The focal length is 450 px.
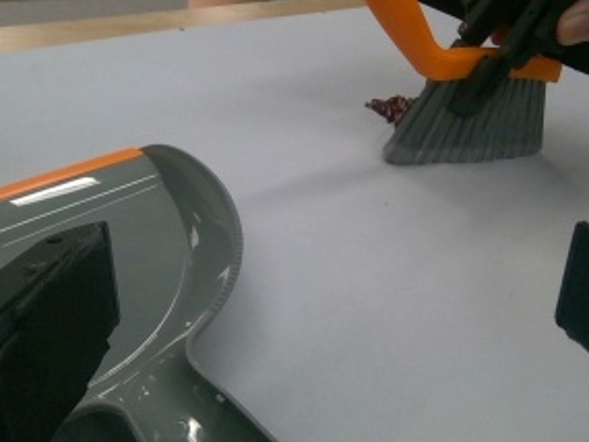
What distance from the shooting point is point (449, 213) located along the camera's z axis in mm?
277

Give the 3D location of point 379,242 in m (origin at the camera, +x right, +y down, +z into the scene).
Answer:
(0.046, 0.012, 0.245)

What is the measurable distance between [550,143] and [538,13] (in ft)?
0.496

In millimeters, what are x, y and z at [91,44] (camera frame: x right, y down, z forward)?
(-171, -149, 375)

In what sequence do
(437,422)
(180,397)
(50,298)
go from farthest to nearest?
1. (437,422)
2. (180,397)
3. (50,298)

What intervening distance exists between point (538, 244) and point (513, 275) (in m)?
0.040

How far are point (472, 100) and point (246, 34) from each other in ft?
0.843

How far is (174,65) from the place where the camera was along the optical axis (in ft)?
1.212

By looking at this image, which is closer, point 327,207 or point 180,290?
point 180,290

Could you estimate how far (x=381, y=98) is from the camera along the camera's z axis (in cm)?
38.8

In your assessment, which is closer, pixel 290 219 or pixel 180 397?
pixel 180 397

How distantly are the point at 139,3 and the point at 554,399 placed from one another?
159.6cm

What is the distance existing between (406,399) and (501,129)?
229 mm

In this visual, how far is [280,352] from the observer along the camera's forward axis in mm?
183

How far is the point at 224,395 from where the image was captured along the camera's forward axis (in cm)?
13.1

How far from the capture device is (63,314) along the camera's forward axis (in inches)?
2.74

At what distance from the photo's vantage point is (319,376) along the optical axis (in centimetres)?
17.8

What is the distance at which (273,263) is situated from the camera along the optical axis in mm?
220

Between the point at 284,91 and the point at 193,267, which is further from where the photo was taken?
the point at 284,91

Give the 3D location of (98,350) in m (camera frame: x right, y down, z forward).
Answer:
(-0.036, 0.024, 0.080)

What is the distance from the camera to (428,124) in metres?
0.303

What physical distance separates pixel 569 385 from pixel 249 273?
15.1cm

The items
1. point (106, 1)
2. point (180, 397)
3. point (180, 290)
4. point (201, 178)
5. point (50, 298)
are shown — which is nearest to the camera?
point (50, 298)
